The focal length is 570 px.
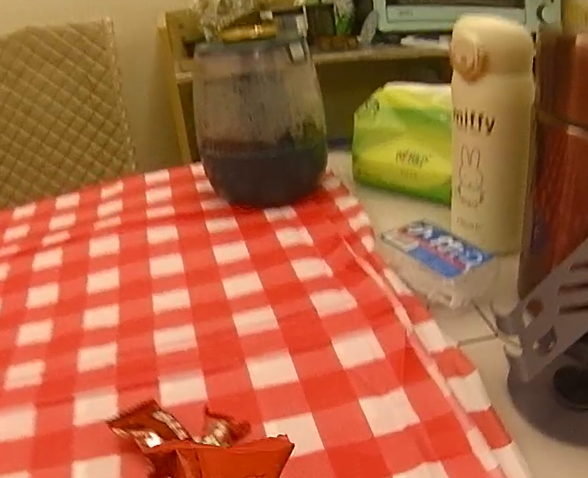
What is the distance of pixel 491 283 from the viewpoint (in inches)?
15.92

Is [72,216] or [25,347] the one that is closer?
[25,347]

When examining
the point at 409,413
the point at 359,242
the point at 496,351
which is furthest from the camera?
the point at 359,242

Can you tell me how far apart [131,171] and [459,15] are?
0.79 m

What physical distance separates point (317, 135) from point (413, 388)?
0.30 meters

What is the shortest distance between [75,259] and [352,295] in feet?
0.87

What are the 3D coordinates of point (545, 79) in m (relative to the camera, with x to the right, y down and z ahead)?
(0.159, -0.108, 0.334)

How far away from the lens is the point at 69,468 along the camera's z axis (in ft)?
0.94

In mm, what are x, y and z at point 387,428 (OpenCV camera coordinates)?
(52, 101, 298)

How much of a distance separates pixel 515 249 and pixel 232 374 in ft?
0.86

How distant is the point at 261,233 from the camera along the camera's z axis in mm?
514

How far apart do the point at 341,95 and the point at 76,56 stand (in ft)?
2.17

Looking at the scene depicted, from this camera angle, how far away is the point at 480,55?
39.2cm

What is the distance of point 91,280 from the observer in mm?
473

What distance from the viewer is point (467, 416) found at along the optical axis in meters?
0.29

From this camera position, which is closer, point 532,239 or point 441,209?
point 532,239

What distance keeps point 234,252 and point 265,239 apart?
32 millimetres

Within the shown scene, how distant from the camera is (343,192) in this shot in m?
0.57

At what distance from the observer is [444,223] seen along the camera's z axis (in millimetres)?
516

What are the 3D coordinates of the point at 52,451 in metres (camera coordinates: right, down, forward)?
(-0.141, 0.120, 0.298)

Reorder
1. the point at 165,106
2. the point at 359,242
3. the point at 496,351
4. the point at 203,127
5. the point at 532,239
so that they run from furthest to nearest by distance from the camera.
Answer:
the point at 165,106, the point at 203,127, the point at 359,242, the point at 532,239, the point at 496,351

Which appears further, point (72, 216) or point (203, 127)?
point (72, 216)

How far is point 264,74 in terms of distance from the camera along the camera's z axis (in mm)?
515
